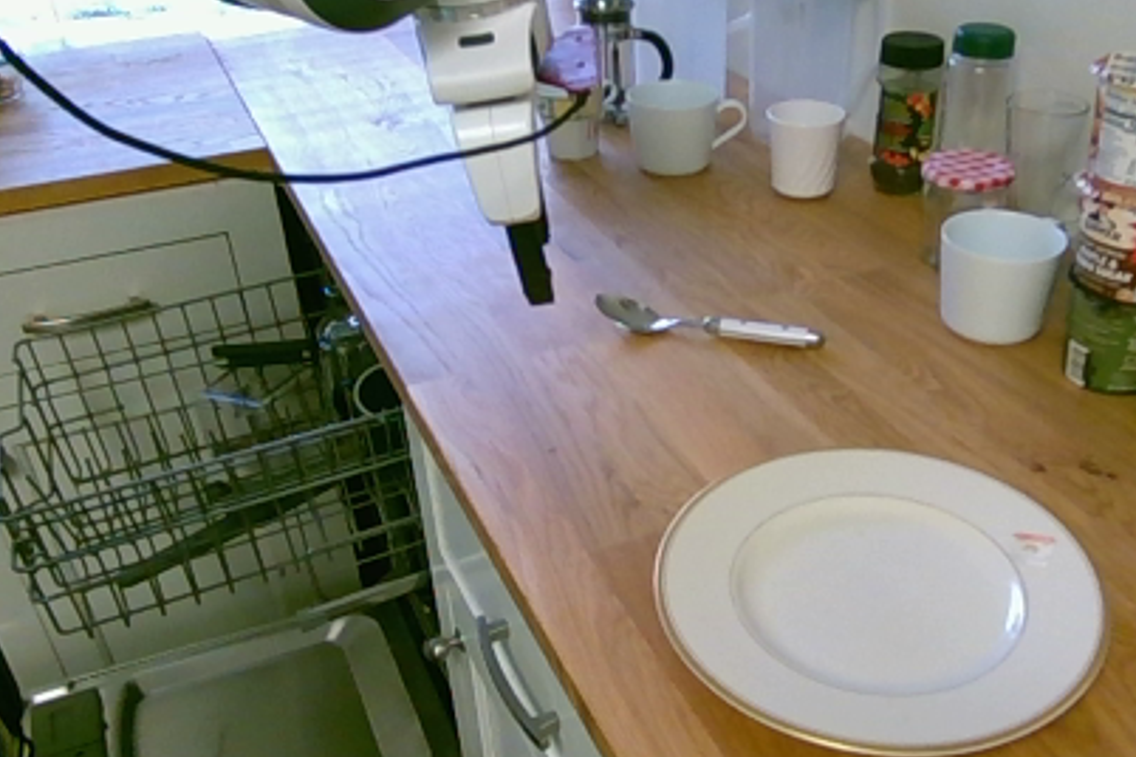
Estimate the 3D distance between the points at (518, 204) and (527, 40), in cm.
9.9
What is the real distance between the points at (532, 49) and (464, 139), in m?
0.07
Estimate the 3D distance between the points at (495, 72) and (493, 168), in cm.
5.8
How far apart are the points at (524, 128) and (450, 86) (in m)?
0.05
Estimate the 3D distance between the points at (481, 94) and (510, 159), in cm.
4.2
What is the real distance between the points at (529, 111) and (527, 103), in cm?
0.6
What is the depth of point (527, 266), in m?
0.77
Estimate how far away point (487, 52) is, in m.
0.66
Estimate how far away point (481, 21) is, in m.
0.67
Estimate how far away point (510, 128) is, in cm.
66.7
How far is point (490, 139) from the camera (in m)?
0.67
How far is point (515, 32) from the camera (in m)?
0.67
